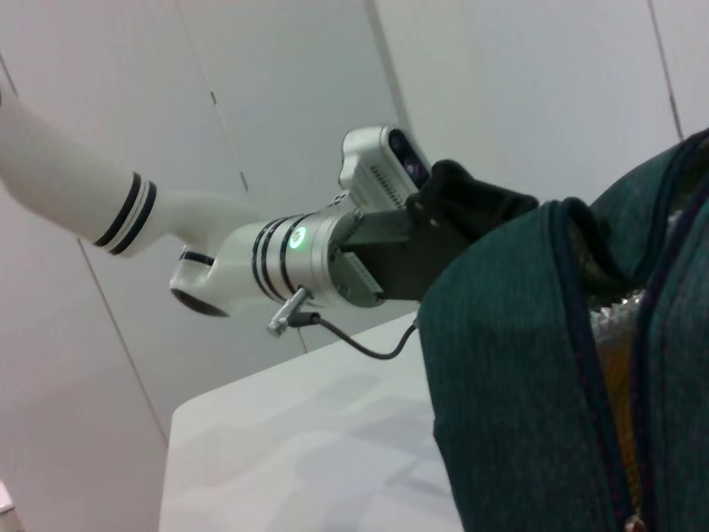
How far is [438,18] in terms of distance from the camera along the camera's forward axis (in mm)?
1077

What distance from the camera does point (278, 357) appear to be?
1.48 metres

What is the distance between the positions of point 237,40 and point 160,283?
20.67 inches

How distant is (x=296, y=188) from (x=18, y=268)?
0.60 metres

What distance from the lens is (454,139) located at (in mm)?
1173

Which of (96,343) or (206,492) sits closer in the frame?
(206,492)

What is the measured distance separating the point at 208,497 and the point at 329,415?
0.13 m

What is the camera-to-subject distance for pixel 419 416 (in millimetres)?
550

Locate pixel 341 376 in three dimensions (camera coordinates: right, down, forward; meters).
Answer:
(-0.020, 0.109, 0.684)

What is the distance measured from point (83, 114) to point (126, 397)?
604 mm

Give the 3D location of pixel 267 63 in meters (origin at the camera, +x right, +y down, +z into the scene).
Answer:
(-0.190, -0.416, 1.361)

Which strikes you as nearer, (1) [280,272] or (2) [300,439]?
(1) [280,272]

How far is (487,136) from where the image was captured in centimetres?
104.1

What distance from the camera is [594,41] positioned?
2.399 feet

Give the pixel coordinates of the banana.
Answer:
(623,411)

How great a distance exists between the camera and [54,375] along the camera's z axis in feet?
4.78

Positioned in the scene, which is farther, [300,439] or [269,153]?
[269,153]

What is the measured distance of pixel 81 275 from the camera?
141.4 cm
